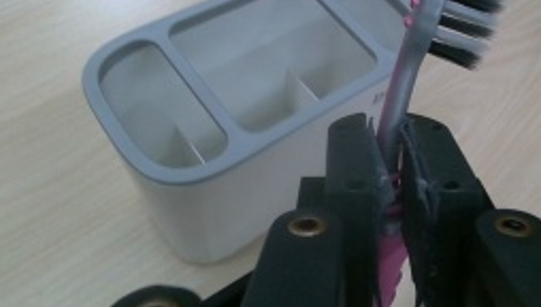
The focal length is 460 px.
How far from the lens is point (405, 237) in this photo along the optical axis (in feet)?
0.300

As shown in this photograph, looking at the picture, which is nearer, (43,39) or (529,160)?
(529,160)

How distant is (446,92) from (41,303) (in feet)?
0.942

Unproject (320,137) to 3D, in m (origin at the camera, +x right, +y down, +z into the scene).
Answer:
(0.023, -0.007, 0.203)

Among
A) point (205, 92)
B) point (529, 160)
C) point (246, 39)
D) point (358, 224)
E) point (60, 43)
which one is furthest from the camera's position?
point (60, 43)

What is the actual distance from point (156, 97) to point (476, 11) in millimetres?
168

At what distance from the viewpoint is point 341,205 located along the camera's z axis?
79mm

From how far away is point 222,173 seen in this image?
0.170 metres

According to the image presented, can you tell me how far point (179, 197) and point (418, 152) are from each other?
0.358 feet

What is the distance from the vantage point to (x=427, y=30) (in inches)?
3.44

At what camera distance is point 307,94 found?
0.282m

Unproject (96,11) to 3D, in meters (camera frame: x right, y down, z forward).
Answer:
(-0.126, -0.105, 0.356)

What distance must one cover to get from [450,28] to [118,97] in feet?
0.497

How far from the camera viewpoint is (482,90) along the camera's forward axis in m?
0.339

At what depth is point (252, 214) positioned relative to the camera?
23.1 cm

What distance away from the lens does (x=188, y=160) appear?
259 millimetres

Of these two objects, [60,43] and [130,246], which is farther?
[60,43]

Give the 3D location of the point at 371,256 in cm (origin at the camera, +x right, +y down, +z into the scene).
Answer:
(1.8, 1.8, 8.0)

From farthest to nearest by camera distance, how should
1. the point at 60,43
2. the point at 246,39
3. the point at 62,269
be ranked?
1. the point at 60,43
2. the point at 62,269
3. the point at 246,39

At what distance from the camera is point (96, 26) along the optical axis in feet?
1.143

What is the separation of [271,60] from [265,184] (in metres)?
0.094

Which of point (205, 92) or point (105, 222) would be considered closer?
point (205, 92)

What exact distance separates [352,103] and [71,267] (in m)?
0.174
